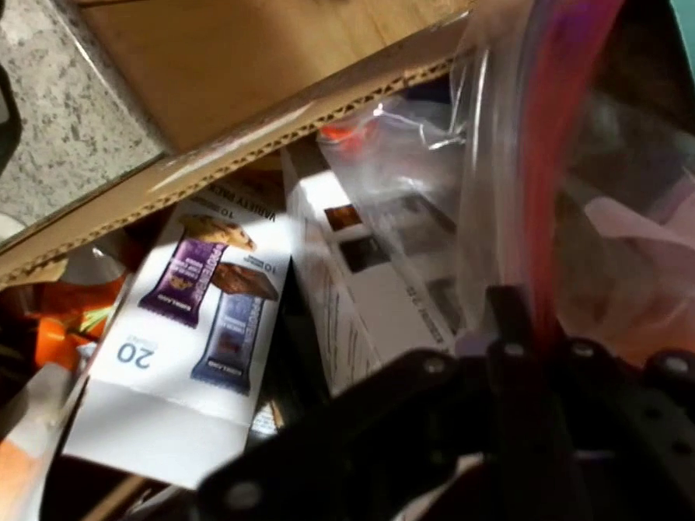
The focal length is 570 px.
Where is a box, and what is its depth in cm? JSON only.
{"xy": [177, 363], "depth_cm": 31.3}
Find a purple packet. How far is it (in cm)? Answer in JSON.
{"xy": [174, 299], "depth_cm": 33.9}
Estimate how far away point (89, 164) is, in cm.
55.4
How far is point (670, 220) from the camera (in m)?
0.19
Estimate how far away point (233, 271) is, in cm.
37.5
